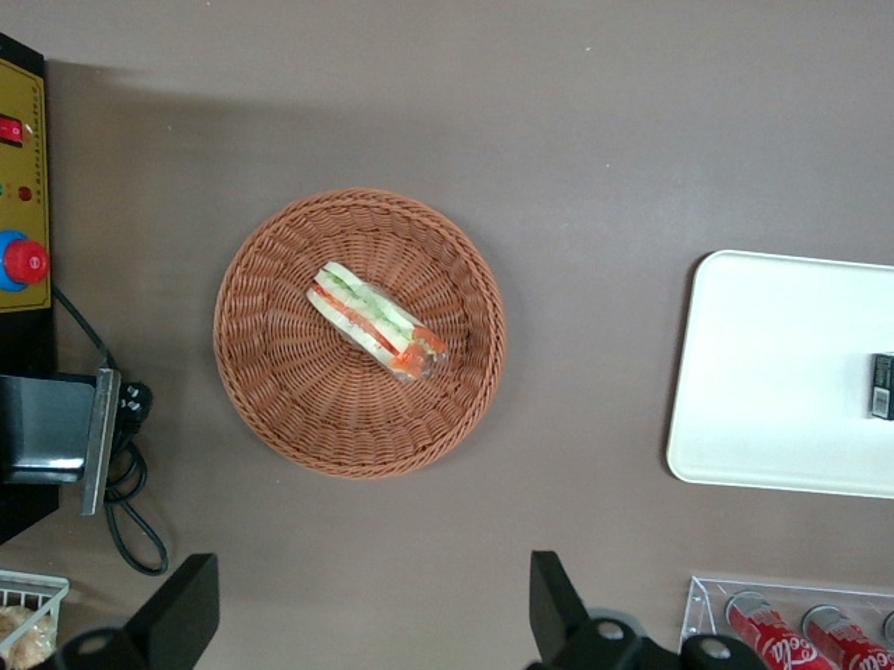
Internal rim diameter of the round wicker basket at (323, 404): 10.8 in
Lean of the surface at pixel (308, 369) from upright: 88 deg
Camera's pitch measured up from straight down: 7 deg
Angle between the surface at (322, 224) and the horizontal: 57 deg
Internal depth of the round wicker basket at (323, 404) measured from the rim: 1.8 in
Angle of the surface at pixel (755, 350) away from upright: 90 deg
